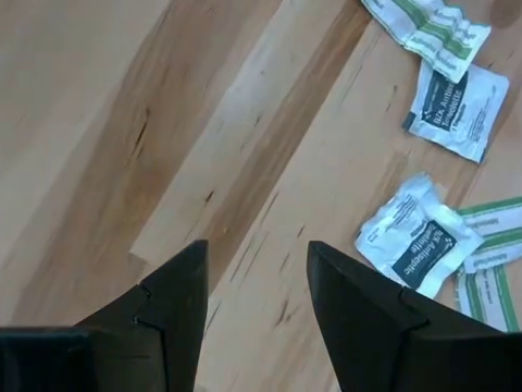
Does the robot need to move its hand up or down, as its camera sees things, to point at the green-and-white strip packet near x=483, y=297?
down
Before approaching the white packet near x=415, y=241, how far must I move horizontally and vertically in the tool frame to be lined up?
90 mm to the right, 29 mm down
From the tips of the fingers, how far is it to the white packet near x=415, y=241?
118 mm
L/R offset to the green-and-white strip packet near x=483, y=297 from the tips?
136 mm to the right
